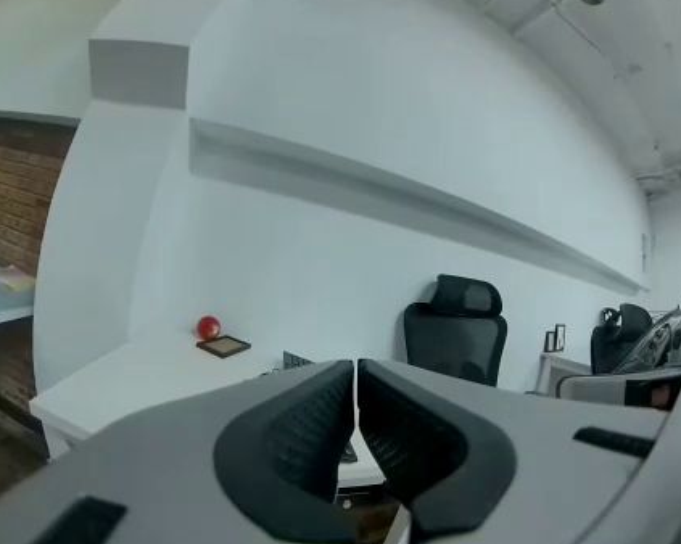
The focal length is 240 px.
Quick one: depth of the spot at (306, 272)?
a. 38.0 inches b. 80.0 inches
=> a
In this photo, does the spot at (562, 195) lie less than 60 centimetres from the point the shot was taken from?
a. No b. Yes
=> a
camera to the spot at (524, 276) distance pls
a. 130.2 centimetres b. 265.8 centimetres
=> a
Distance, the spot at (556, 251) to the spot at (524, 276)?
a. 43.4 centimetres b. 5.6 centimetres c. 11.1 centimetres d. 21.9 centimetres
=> a
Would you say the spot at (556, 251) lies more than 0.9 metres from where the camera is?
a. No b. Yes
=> b
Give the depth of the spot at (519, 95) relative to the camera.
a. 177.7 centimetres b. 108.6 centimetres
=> b
